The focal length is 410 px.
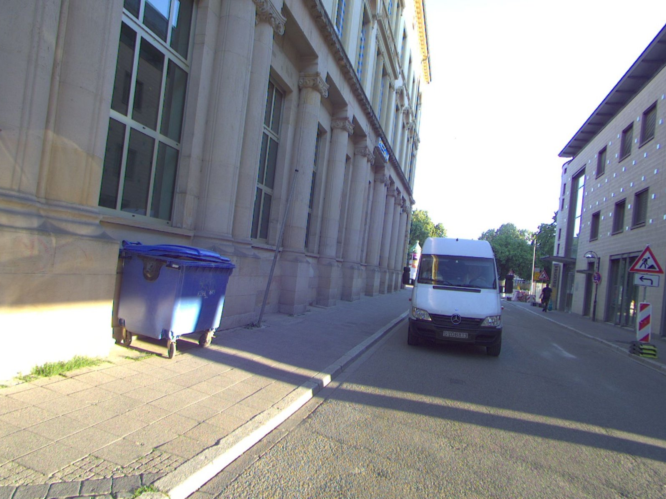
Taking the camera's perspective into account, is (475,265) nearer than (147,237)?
No

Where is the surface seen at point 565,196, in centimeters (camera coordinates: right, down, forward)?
(1897, -420, 3386)

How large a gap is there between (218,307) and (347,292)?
10456 millimetres

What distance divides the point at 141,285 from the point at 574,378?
720cm

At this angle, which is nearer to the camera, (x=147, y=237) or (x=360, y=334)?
(x=147, y=237)

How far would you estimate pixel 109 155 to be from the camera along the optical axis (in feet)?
17.4

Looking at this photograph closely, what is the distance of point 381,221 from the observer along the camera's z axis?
21.2m

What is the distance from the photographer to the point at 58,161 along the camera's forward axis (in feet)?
13.6

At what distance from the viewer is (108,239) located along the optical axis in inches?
182

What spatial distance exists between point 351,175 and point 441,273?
737cm

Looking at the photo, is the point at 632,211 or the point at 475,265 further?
the point at 632,211

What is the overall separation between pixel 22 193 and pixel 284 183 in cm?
701

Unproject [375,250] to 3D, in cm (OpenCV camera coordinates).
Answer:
(211, 6, 2059)

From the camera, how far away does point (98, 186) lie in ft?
14.9

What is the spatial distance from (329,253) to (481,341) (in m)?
6.43

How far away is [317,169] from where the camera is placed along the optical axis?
13306 millimetres

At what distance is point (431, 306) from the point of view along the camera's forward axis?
27.2ft

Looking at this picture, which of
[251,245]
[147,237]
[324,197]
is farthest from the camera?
[324,197]

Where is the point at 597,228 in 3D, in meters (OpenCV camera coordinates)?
(15.62, -1.20, 24.43)

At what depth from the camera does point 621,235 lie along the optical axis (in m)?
20.0

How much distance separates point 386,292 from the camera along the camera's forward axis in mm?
24171

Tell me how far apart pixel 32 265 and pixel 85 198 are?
3.00 ft

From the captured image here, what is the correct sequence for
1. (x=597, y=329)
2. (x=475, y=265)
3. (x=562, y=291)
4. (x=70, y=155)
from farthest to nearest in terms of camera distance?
(x=562, y=291)
(x=597, y=329)
(x=475, y=265)
(x=70, y=155)
